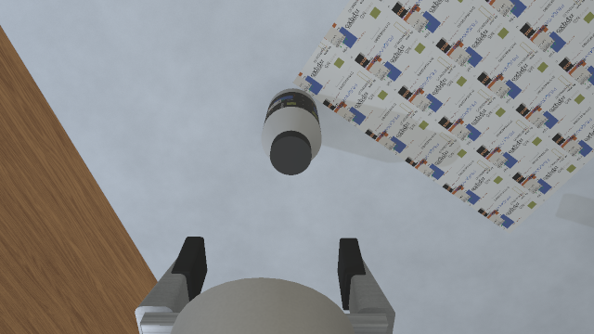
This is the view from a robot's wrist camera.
[request] What's the distance from my viewpoint to the bottle at [291, 131], in metres? Number only.
[reply] 0.280
[request] Need depth of point [92, 38] from the camera. Report lengths in metres. Number only.
[reply] 0.350
[request] What's the distance to point [562, 70] from the camera position, in metres? Number only.
[reply] 0.361
[request] Work out how far point [383, 179] is from the camera's viewpoint. Report lengths in metres. Number only.
[reply] 0.407
[request] quick q: point [67, 139] under 0.6 metres from the cam? Reply YES or NO.
[reply] NO
[request] If you stretched a string from the bottle at [291, 131] straight to point [92, 38], how long would it be, in metres? Number only.
[reply] 0.216
[request] Is point [505, 138] nearer to the camera than point [108, 282], or the other way round?
[reply] point [505, 138]
